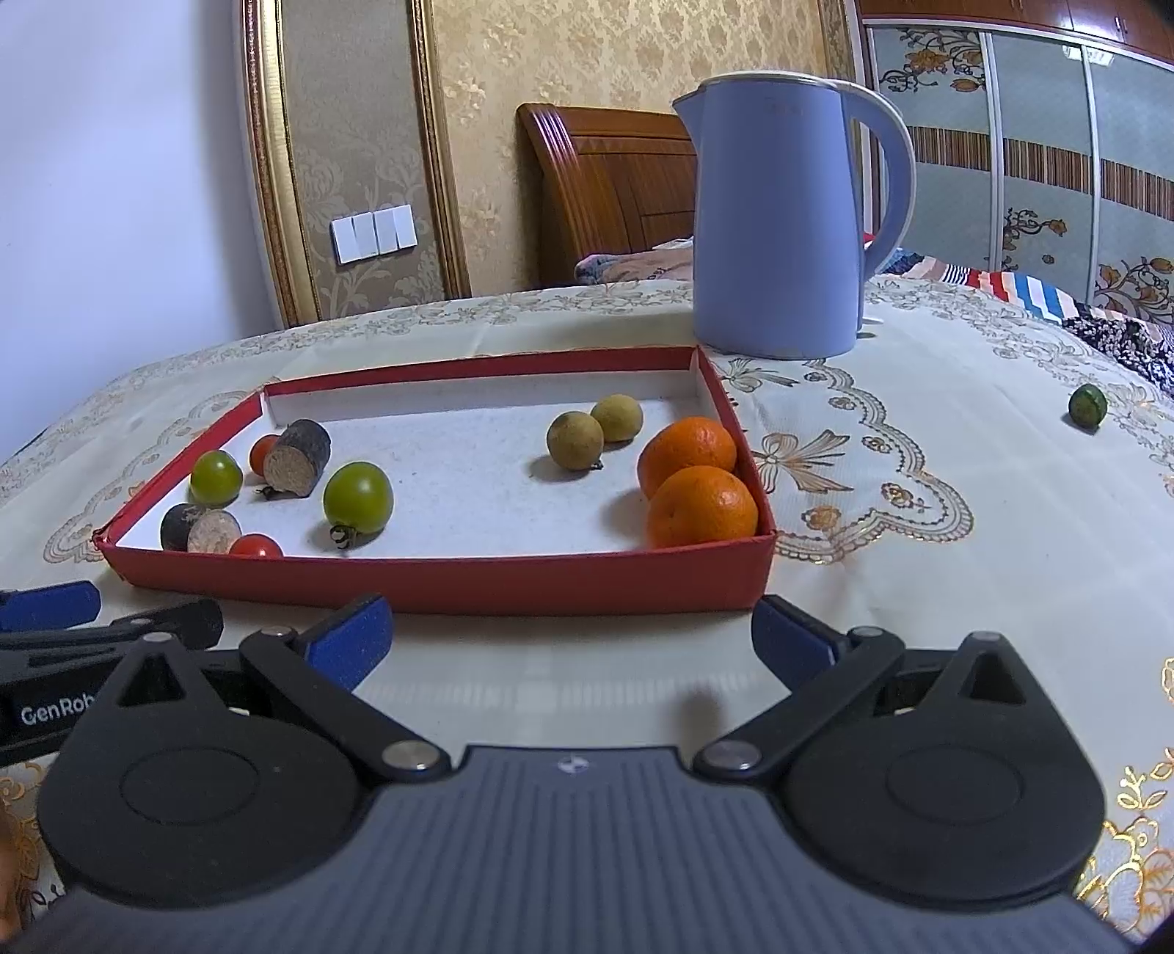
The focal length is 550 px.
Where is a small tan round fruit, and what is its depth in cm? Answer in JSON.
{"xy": [577, 435], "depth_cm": 26.5}
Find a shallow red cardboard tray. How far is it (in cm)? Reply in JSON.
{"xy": [422, 415], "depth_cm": 35.6}
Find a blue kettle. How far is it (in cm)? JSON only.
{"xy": [784, 263], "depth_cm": 37.6}
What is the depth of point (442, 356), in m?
0.479
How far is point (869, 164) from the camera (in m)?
2.440
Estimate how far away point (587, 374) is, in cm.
34.0
